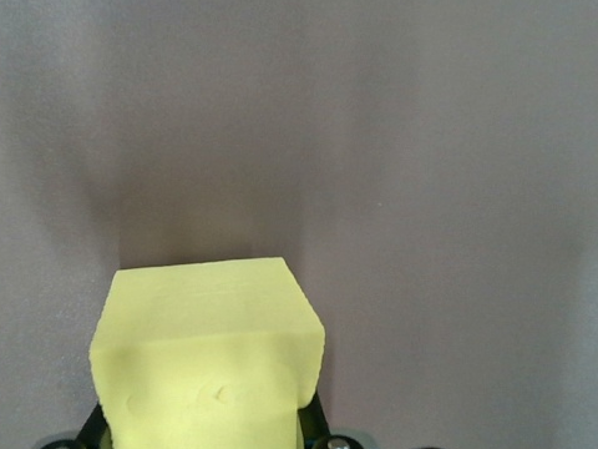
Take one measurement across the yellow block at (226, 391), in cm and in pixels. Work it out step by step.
Physical size ≈ 5.7 cm
Edge pixels: (101, 402), (315, 384)
Size in the image = √((315 − 101)² + (402 − 384)²) = 215 px
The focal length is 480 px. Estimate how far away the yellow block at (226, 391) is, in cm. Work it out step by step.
Distance = focal length × physical size ÷ size in the image = 480 × 5.7 ÷ 215 = 12.7 cm
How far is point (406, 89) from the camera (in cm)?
18.2
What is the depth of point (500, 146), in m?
0.195
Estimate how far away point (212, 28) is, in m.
0.164
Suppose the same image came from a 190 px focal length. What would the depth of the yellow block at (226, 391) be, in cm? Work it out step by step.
Distance = focal length × physical size ÷ size in the image = 190 × 5.7 ÷ 215 = 5.0 cm
